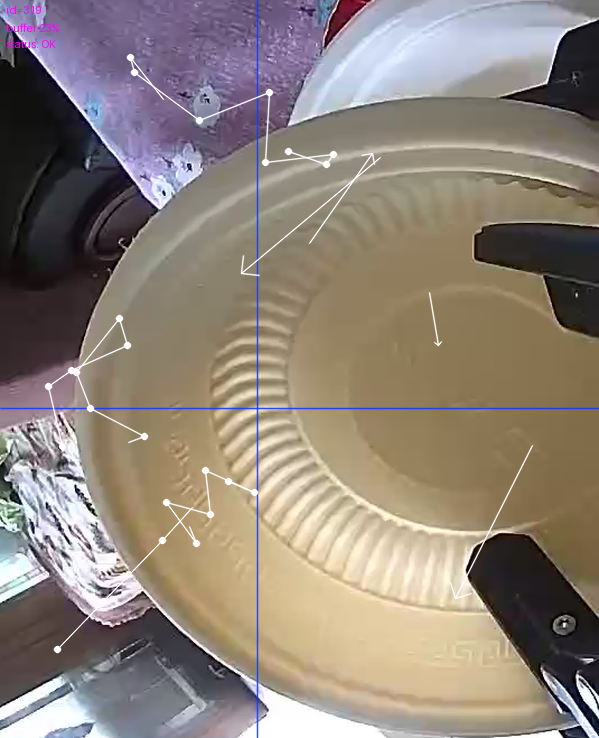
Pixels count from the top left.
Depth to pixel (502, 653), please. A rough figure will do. 0.16 m
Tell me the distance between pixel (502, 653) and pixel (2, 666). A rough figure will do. 3.01 m
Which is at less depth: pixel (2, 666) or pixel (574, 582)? pixel (574, 582)
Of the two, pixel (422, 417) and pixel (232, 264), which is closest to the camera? pixel (232, 264)
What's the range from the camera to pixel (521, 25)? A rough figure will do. 0.13 m
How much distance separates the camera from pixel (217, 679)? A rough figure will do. 2.77 m
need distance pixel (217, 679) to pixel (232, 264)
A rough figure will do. 3.01 m
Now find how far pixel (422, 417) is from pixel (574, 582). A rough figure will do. 0.06 m
